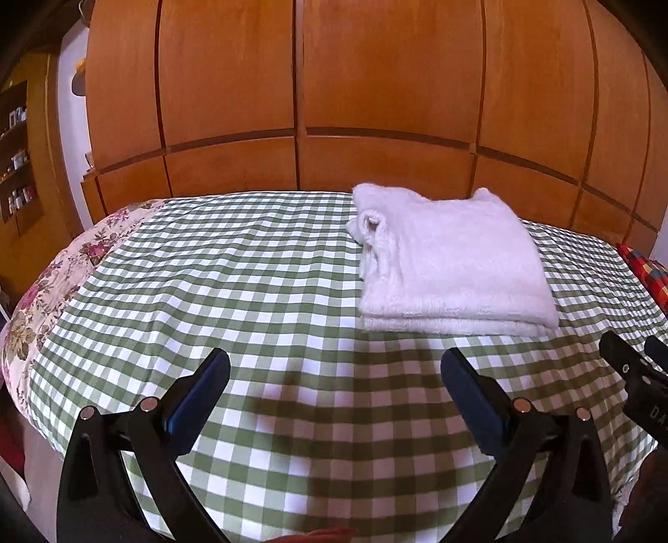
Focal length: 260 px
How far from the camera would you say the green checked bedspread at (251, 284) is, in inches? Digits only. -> 11.4
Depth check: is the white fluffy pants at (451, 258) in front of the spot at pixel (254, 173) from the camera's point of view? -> yes
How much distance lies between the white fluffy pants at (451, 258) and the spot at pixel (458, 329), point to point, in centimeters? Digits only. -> 7.1
